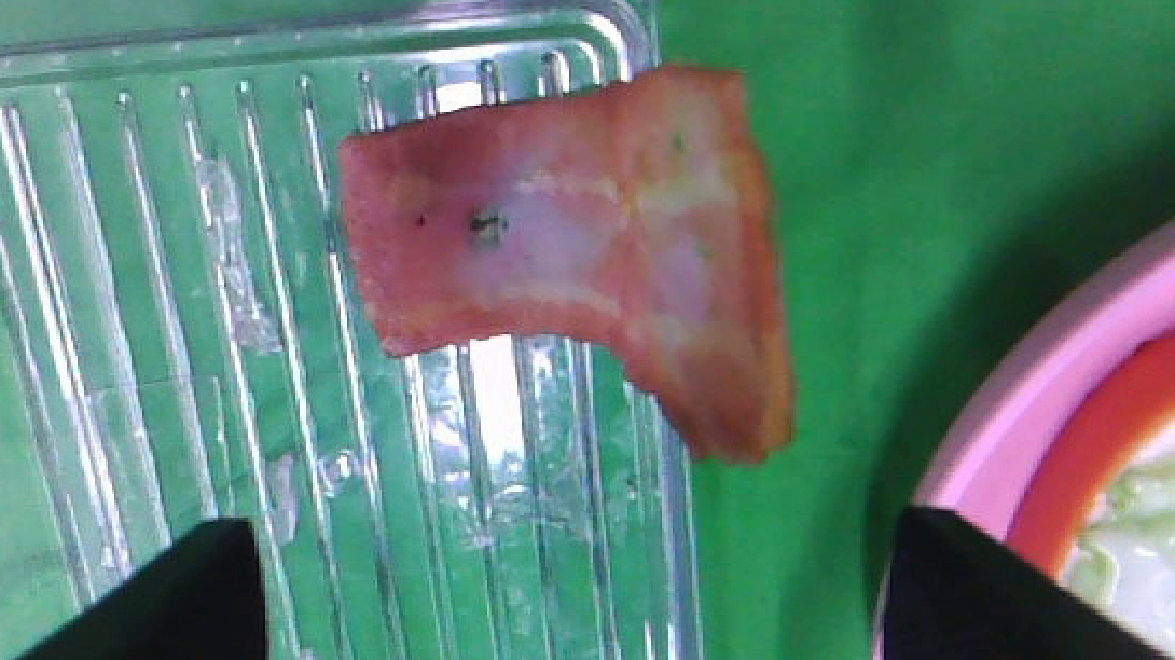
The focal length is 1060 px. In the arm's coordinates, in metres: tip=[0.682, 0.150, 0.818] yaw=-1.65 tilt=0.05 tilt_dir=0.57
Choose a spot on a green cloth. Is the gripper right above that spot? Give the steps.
Green cloth: at (999, 42)
Going straight down, the gripper lands at: (576, 339)
Gap right in the picture ≈ 0.072 m
Gap up in the picture ≈ 0.055 m
Picture right, in the arm's axes = (cos(yaw), sin(yaw)) = (cos(-1.65), sin(-1.65)) = (-0.079, -0.997)
Picture up, in the arm's axes = (-sin(yaw), cos(yaw)) = (0.997, -0.079)
Move = gap right · picture right + gap up · picture up = 0.072 · (-0.079, -0.997) + 0.055 · (0.997, -0.079) = (0.049, -0.076) m
New position = tip + move = (0.682, 0.150) + (0.049, -0.076) = (0.731, 0.074) m
Distance to move = √(0.049² + (-0.076)²) = 0.090 m
Lined up (within 0.02 m)? 0.090 ≥ 0.02, so no
